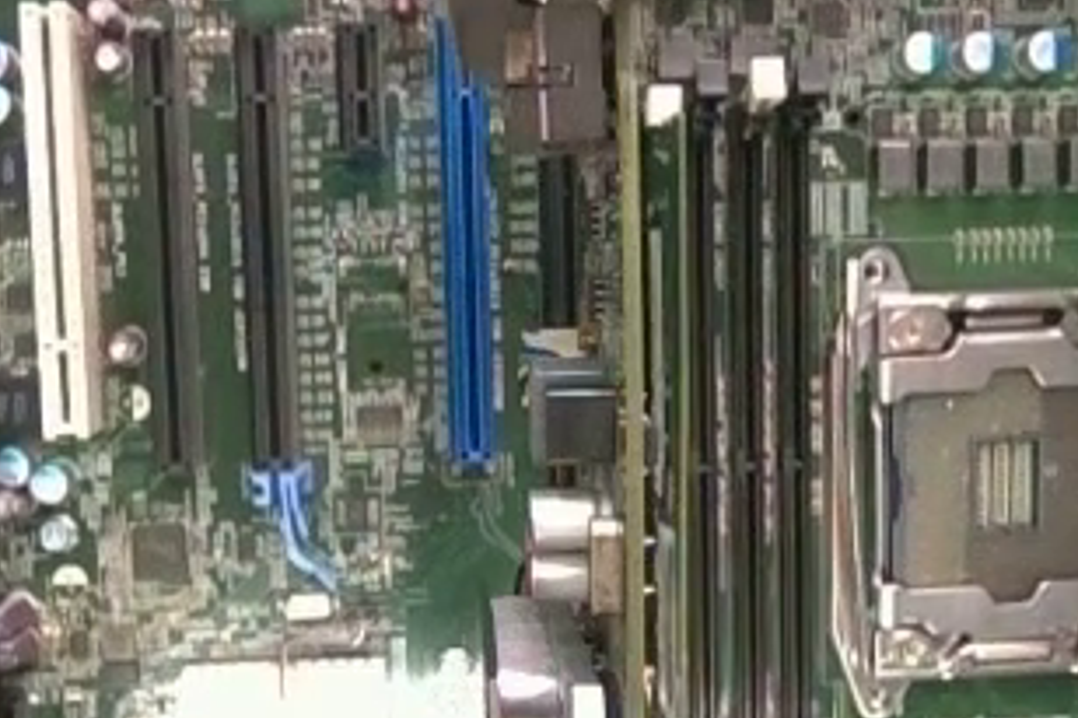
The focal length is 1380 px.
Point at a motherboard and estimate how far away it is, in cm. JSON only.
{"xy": [1023, 99], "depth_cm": 29.2}
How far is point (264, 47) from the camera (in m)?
0.274
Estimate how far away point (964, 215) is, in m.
0.294
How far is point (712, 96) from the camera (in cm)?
27.0
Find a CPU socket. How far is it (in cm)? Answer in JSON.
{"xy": [999, 502], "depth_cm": 29.8}
